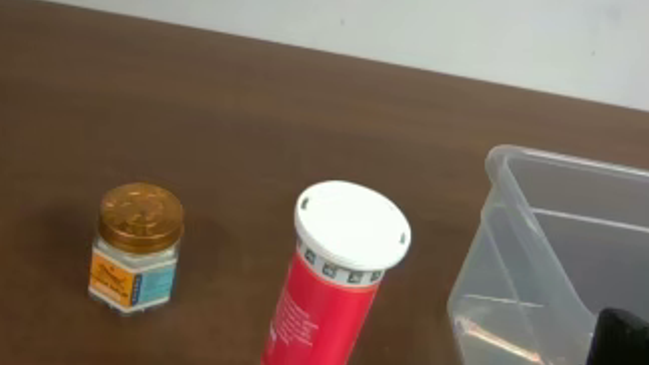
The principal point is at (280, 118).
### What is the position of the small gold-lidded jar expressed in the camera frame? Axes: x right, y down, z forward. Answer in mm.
-63, 42, 300

